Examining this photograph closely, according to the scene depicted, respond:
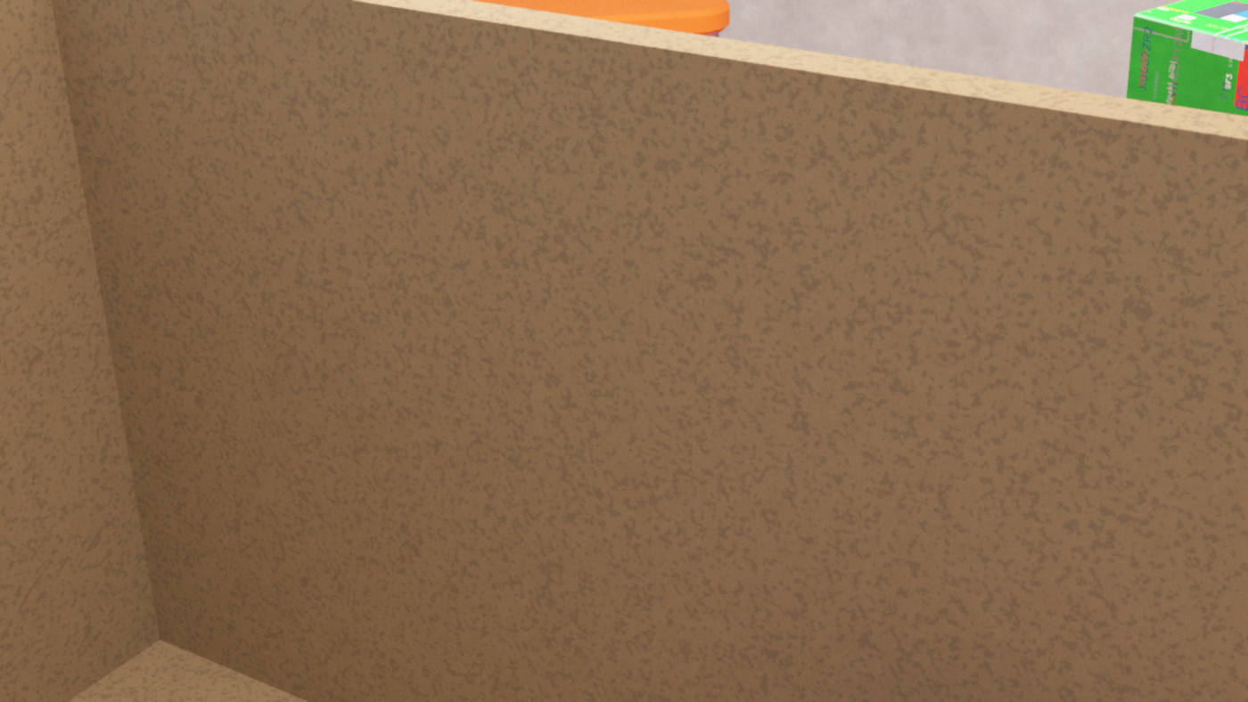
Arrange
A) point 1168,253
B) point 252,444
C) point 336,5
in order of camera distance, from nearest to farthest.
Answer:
point 1168,253, point 336,5, point 252,444

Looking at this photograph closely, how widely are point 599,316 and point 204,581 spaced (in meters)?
0.191

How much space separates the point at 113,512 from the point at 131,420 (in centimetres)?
3.0

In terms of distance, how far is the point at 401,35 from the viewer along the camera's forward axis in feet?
1.384

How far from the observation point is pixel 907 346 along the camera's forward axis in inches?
14.87

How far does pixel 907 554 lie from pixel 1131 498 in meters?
0.055

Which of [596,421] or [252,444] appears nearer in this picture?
[596,421]

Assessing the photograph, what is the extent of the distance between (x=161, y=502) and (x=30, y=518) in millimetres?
41

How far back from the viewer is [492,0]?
2.102 meters

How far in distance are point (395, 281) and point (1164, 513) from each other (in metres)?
0.195

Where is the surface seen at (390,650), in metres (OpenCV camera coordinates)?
(-0.065, 0.084, 0.512)

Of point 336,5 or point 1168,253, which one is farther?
point 336,5

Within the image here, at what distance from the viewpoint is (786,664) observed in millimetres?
431

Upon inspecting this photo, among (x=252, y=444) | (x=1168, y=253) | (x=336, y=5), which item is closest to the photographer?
(x=1168, y=253)

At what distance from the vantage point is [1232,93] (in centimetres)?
67.7

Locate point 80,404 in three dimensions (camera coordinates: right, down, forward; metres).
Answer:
(-0.156, 0.015, 0.525)

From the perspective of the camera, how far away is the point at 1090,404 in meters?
0.359

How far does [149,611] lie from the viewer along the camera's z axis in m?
0.568

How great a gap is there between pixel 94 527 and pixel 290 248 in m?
0.126

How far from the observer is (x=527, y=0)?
6.880ft

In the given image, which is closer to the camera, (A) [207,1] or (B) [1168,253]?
(B) [1168,253]

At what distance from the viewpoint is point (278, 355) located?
0.490 meters

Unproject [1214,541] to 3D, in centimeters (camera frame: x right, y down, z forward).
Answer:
(11.5, 3.7, 35.6)
